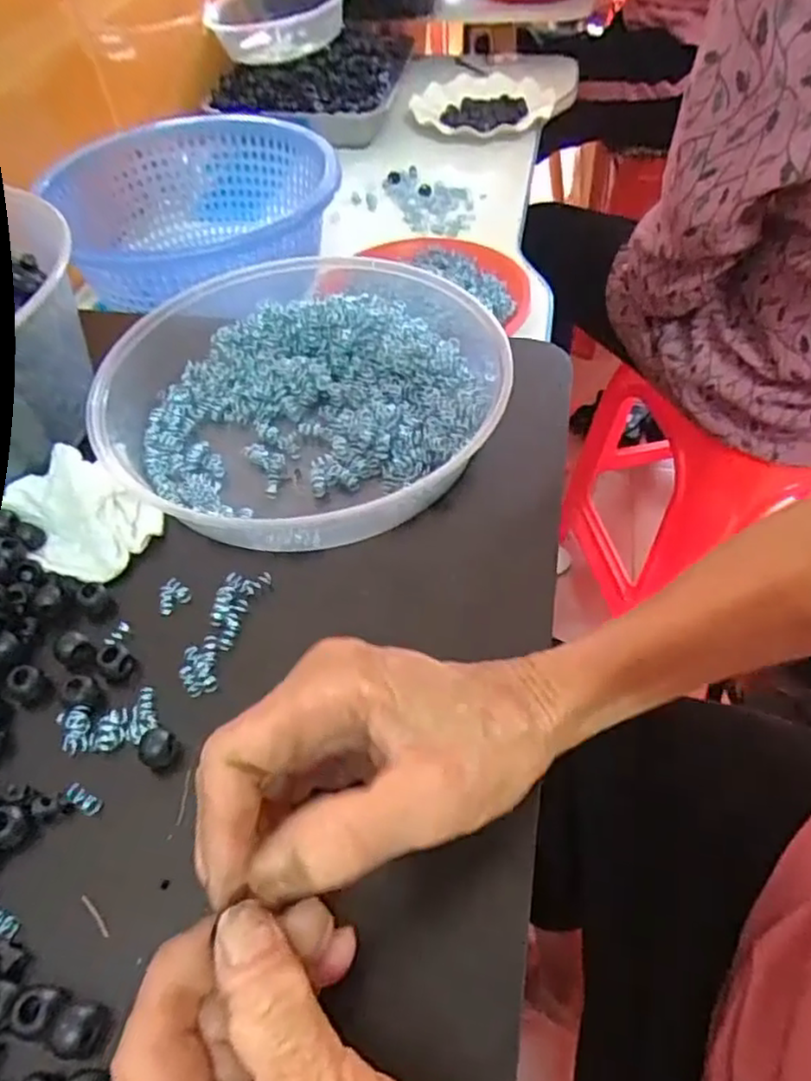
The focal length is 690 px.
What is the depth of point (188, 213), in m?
0.613
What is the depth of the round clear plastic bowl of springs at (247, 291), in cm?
40.1
